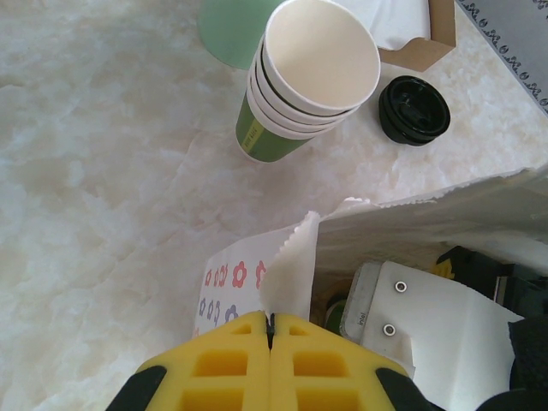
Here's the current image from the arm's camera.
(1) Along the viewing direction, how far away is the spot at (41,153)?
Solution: Approx. 30.9 cm
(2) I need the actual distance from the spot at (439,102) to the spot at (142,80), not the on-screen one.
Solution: Approx. 35.7 cm
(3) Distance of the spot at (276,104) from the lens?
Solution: Approx. 24.1 cm
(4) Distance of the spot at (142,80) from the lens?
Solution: Approx. 35.2 cm
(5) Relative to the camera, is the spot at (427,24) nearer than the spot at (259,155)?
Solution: No
